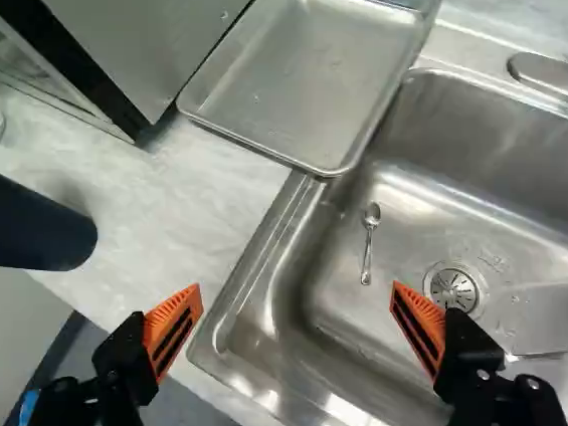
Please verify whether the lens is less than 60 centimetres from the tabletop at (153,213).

yes

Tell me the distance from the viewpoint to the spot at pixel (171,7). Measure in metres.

0.255 metres

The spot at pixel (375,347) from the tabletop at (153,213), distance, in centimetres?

38.9 centimetres

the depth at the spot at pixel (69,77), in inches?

8.2 inches

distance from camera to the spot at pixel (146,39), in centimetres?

24.7 centimetres

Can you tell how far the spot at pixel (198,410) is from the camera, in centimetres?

80.0 centimetres

